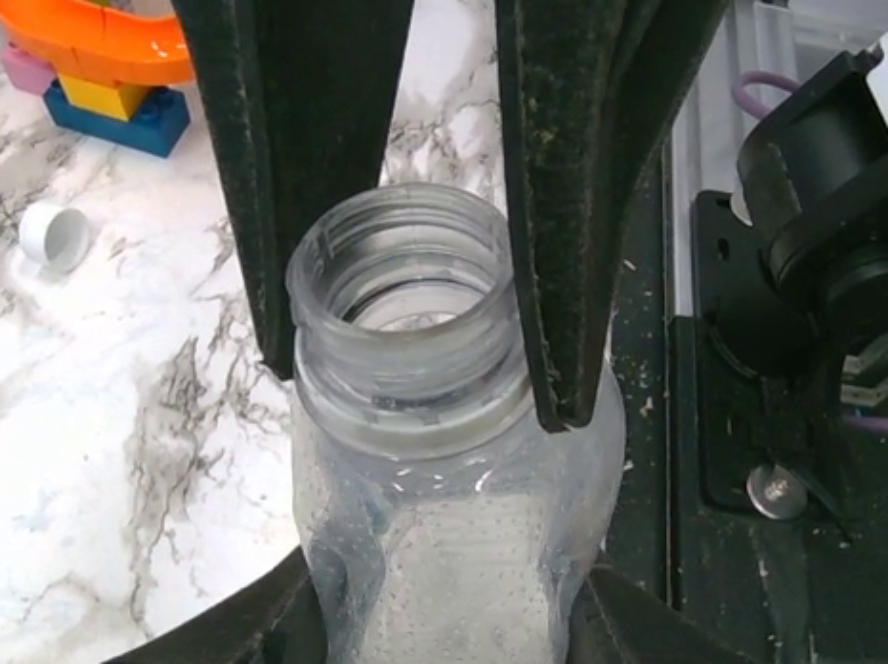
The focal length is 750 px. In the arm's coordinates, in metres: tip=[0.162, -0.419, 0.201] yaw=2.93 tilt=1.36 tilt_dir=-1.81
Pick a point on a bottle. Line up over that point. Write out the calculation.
Bottle: pixel (451, 521)
Where the gripper would land: (460, 538)
Error right in the image ~ -0.005 m
Error up in the image ~ -0.019 m (as if seen from straight overhead; perspective puts the point's pixel above the landing spot)
Image right, in the arm's axes = (cos(yaw), sin(yaw)) = (cos(2.93), sin(2.93)) = (-0.978, 0.210)
Image up, in the arm's axes = (-sin(yaw), cos(yaw)) = (-0.210, -0.978)
Move = error right * image right + error up * image up = -0.005 * (-0.978, 0.210) + (-0.019) * (-0.210, -0.978) = (0.009, 0.018) m
New position = tip + move = (0.162, -0.419) + (0.009, 0.018) = (0.171, -0.401) m
Length of the move = sqrt(0.009**2 + 0.018**2) = 0.02012 m
Lined up to begin with (within 0.02 m)? 0.02012 >= 0.02, so no
